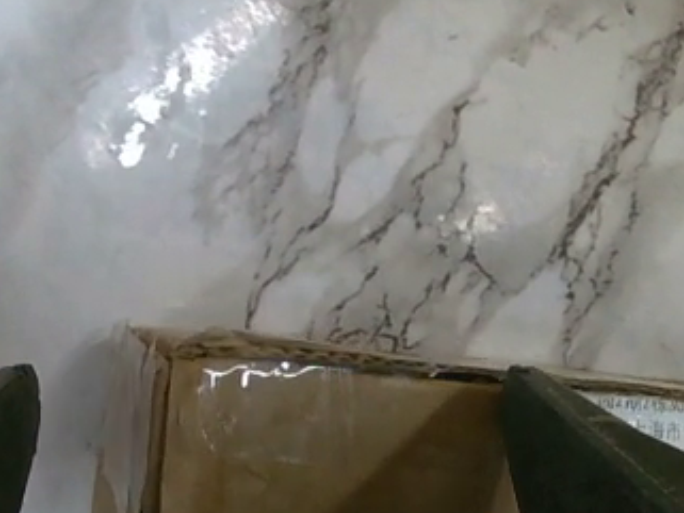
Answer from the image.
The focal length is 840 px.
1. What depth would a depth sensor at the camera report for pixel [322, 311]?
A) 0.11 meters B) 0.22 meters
B
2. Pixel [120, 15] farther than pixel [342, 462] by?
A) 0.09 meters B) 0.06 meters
B
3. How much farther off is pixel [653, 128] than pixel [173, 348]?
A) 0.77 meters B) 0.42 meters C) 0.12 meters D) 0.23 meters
C
